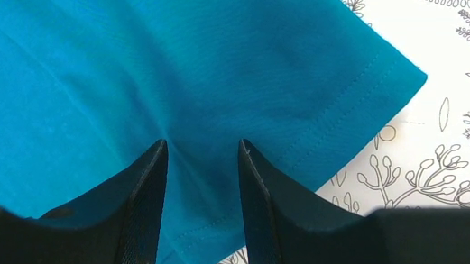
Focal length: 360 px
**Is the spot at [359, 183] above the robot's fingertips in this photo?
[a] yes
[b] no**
[b]

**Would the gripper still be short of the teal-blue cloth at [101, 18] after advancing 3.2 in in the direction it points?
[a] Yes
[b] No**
[b]

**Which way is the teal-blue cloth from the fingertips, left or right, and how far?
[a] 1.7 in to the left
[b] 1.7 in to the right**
[a]

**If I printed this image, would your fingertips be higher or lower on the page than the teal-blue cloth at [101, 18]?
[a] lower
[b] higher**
[a]

